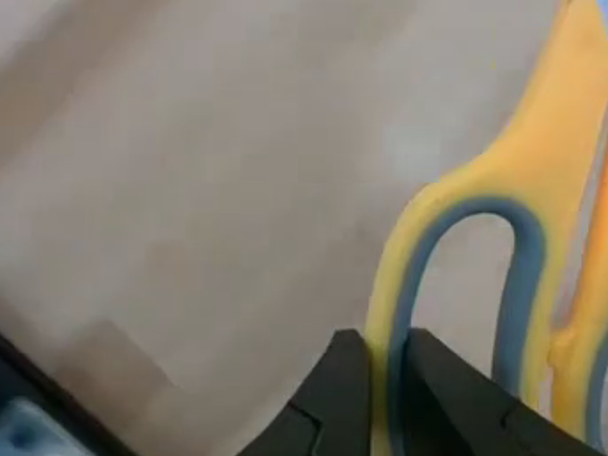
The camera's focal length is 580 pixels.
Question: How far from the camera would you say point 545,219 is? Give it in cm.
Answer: About 9.1 cm from the camera.

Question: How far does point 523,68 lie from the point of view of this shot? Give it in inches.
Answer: The depth is 9.0 in.

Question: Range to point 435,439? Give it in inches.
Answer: The camera is 2.9 in from point 435,439.

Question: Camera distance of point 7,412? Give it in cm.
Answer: Close to 21.4 cm.

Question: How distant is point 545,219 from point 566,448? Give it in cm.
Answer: roughly 4.1 cm

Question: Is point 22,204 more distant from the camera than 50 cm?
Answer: no

